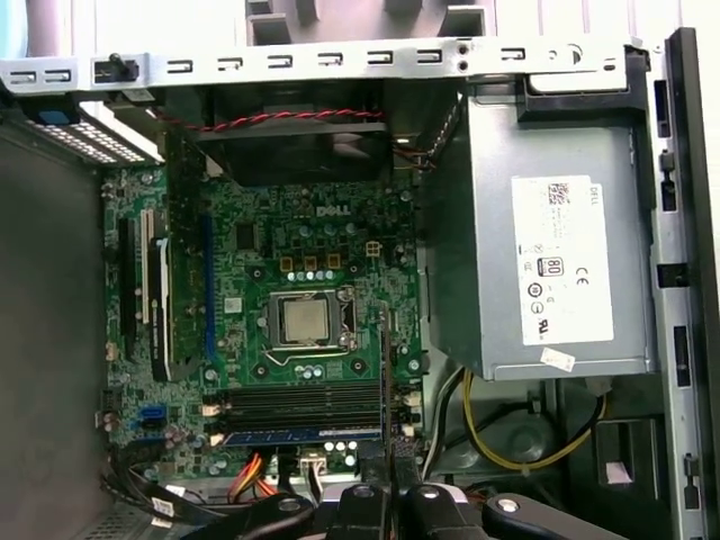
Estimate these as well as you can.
- What's the distance between the surface at <462, 19> and the surface at <35, 228> in mm? Number only.
= 330
- Is the surface at <281, 159> more in the foreground than the surface at <39, 170>?
= Yes
- In this picture, how far from the camera is the surface at <462, 19> in mm? Number only.
= 330
- In this picture, how far from the camera is the surface at <484, 154> in mm? Number only.
= 210
- how much further back is the surface at <20, 480> compared to the surface at <541, 81>
I need it in mm. Number only.
= 60
